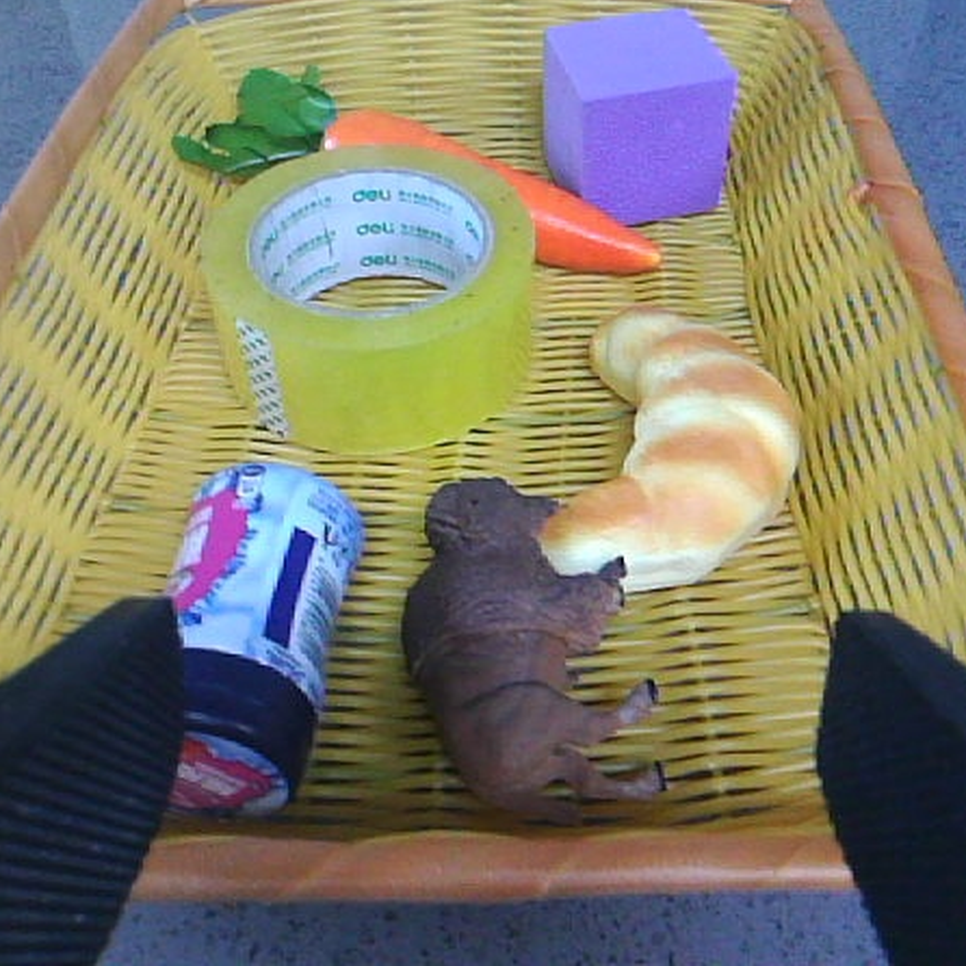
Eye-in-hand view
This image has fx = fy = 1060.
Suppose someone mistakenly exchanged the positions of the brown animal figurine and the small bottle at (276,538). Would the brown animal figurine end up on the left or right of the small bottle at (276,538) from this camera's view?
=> Left
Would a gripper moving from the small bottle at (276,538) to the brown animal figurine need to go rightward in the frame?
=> Yes
